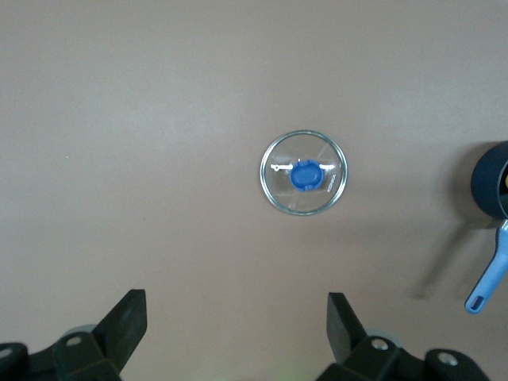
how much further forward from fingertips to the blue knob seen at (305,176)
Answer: 41.1 centimetres
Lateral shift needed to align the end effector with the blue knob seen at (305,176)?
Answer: 10.1 centimetres to the right
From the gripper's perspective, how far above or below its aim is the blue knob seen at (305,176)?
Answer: 5.8 centimetres up
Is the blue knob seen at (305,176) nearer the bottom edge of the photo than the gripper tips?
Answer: no
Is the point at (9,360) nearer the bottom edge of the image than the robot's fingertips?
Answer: yes
